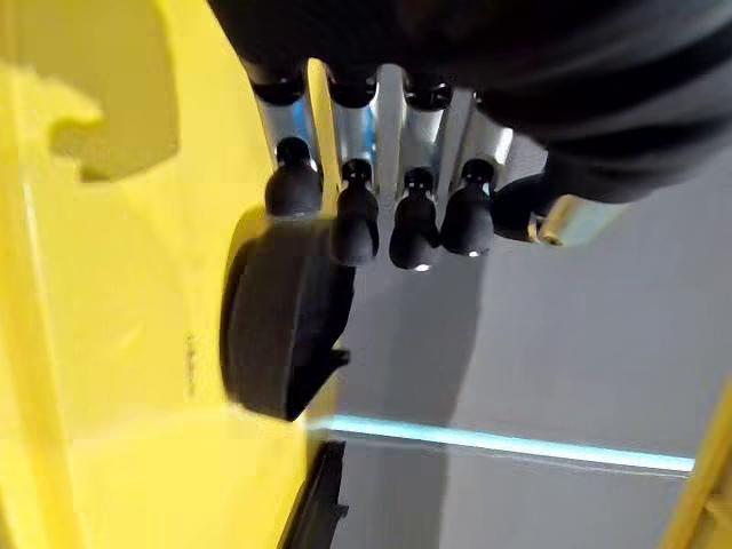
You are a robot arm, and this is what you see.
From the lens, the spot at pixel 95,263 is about 119 mm away.
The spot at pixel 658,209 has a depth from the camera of 730 mm.
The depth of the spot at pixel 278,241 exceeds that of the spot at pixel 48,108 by 118 mm.
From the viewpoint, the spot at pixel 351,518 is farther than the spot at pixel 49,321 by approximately 923 mm.
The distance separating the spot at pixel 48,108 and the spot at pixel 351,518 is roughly 1162 mm.
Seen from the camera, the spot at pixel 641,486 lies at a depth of 884 mm.
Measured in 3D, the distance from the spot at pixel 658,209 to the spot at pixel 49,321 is 939 mm.
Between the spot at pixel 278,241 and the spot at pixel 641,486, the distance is 1106 mm.
